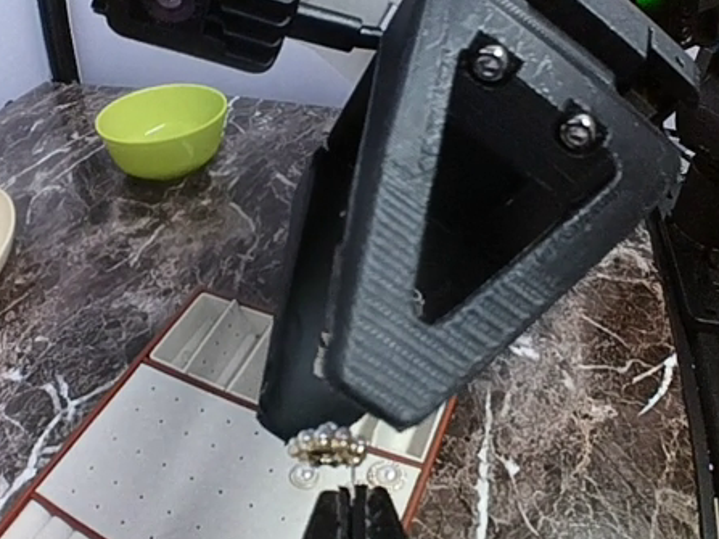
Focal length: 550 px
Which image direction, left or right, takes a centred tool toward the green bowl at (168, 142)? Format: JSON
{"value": "left"}

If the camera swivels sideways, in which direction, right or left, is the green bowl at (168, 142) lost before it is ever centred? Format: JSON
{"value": "right"}

